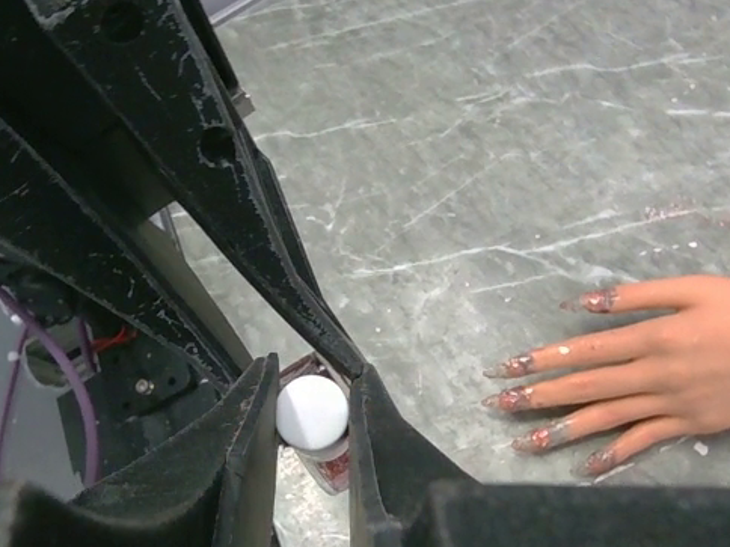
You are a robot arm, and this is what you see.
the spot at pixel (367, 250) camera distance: 49cm
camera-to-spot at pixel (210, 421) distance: 10cm
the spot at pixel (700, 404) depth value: 36cm
